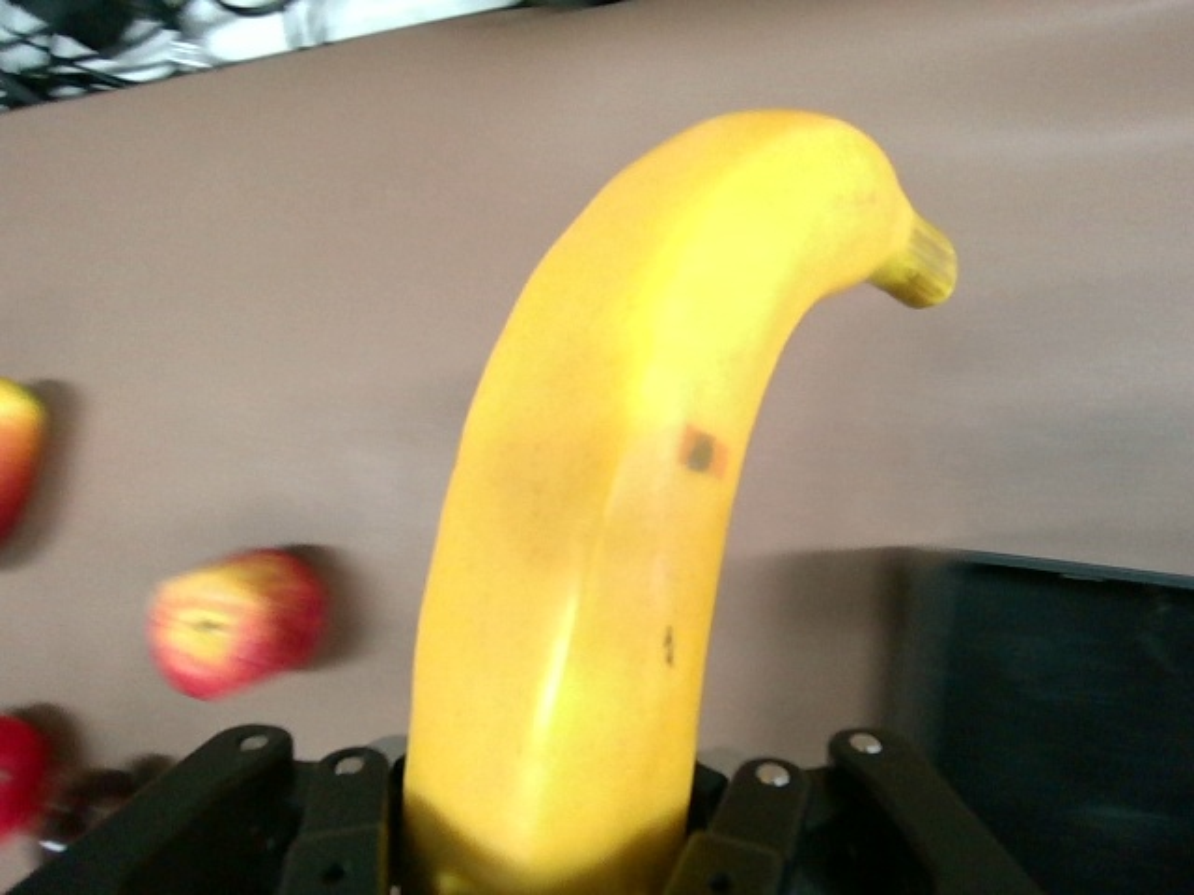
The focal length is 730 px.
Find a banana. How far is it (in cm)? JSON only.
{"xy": [635, 504], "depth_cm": 9.6}
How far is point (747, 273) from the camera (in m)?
0.110
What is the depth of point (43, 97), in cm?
43.4
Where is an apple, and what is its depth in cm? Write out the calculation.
Location: (234, 619)
Edge pixels: (217, 562), (262, 678)
Size in the image = sqrt((262 - 217)**2 + (678 - 562)**2) = 124 px
Real size ~ 6.0 cm
Distance = focal length * real size / size in the image = 730 * 6.0 / 124 = 35.3 cm
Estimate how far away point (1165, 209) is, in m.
0.327
